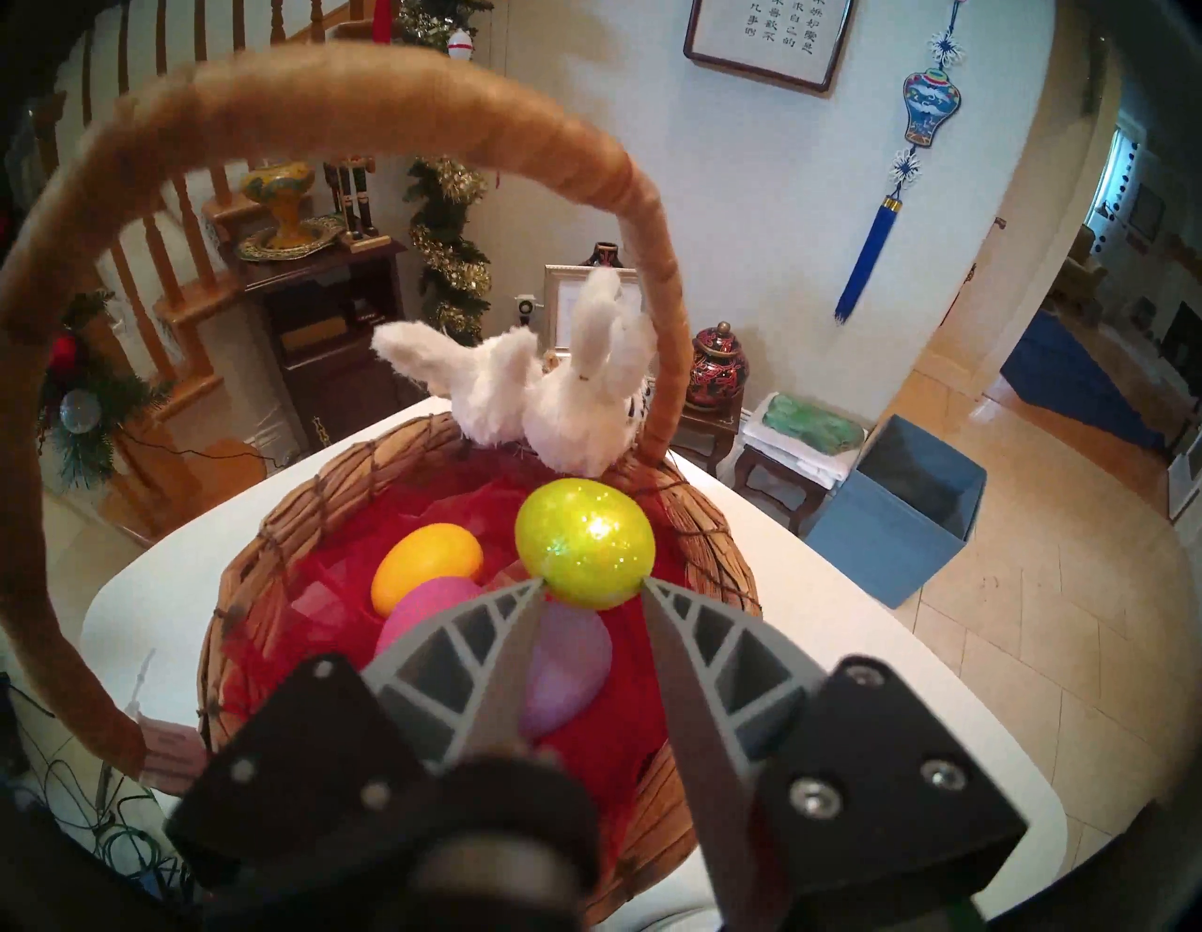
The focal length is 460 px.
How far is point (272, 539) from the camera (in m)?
0.184
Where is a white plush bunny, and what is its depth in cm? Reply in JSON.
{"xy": [586, 406], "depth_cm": 20.6}
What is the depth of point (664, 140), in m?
1.118
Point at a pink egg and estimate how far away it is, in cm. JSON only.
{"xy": [440, 594], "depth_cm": 15.1}
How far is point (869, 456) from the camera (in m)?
1.429
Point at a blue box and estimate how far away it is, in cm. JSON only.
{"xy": [899, 519], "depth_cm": 107.0}
